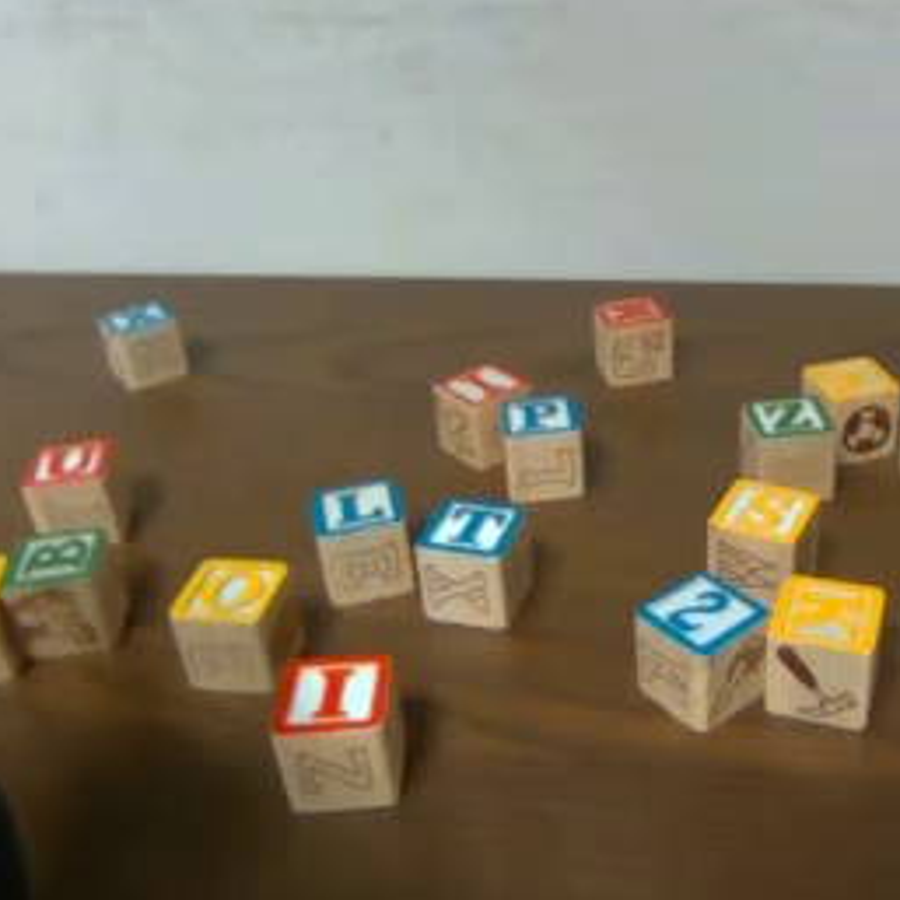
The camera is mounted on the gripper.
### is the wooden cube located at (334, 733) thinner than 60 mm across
yes

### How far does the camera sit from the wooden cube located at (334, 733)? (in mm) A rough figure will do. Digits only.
299

